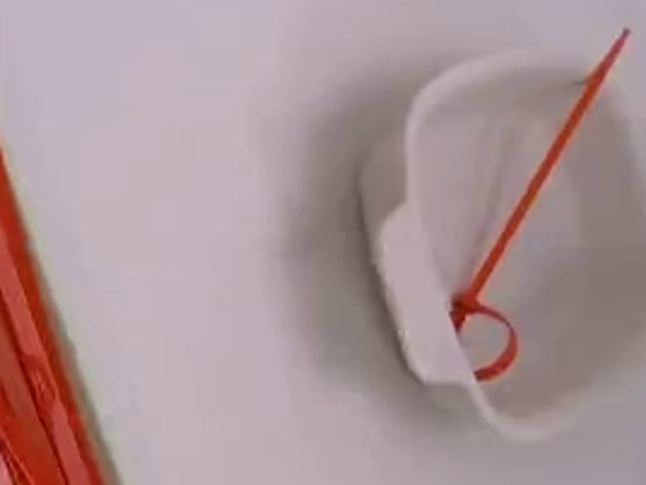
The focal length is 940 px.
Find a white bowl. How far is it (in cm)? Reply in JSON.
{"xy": [582, 281], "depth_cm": 46.1}
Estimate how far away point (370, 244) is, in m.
0.360
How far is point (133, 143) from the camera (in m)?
0.289
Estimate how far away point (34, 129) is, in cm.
26.5
